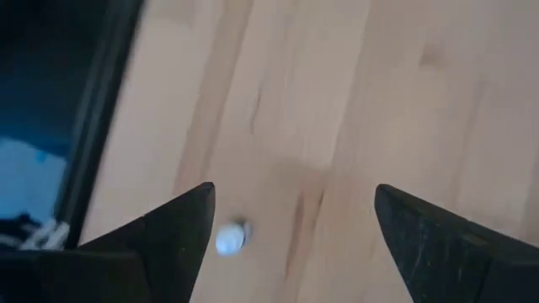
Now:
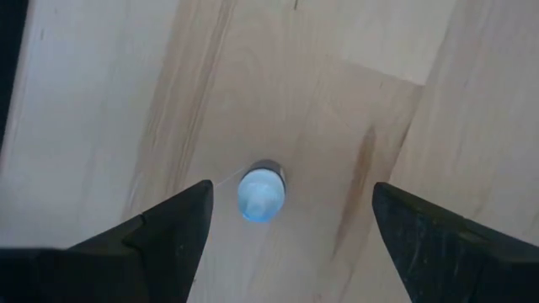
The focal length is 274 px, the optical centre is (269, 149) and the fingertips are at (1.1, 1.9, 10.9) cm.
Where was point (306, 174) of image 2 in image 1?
[263, 224]
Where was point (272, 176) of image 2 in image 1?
[237, 226]
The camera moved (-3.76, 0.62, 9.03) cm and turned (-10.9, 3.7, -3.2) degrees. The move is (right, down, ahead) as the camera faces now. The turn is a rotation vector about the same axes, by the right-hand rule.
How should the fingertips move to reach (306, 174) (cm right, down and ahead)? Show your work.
In image 1: (263, 224)
Lens distortion: small
Without the rotation = (263, 224) rotated by (10.9, -3.7, 3.2) degrees = (243, 169)
Parallax in x = 243 - 306 = -63 px
Pixels from centre = 243 - 269 = -26 px
Depth = (focal length · move right - pixels from centre · move ahead) / parallax = (274 · (-3.76) - (-26) · 9.03) / (-63) = (-1030.24 - (-234.78)) / (-63) = -795.46 / (-63) = 12.6 cm
Right of the camera = (x - centre x) · depth / focal length = (306 - 269) · 12.6 / 274 = 1.7 cm
Down from the camera = (y - centre y) · depth / focal length = (174 - 149) · 12.6 / 274 = 1.1 cm
From the fingertips = (right, down, depth) - fingertips = (1.7, 1.1, 12.6) - (1.1, 1.9, 10.9) = (0.6, -0.8, 1.7) cm
Between the fingers? no
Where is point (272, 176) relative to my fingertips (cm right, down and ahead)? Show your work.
In image 1: (237, 226)
Lens distortion: small
Without the rotation = (237, 226) rotated by (10.9, -3.7, 3.2) degrees = (218, 170)
Parallax in x = 218 - 272 = -54 px
Pixels from centre = 218 - 269 = -51 px
Depth = (focal length · move right - pixels from centre · move ahead) / parallax = (274 · (-3.76) - (-51) · 9.03) / (-54) = (-1030.24 - (-460.53)) / (-54) = -569.71 / (-54) = 10.6 cm
Right of the camera = (x - centre x) · depth / focal length = (272 - 269) · 10.6 / 274 = 0.1 cm
Down from the camera = (y - centre y) · depth / focal length = (176 - 149) · 10.6 / 274 = 1.0 cm
From the fingertips = (right, down, depth) - fingertips = (0.1, 1.0, 10.6) - (1.1, 1.9, 10.9) = (-1.0, -0.9, -0.3) cm
Between the fingers? yes
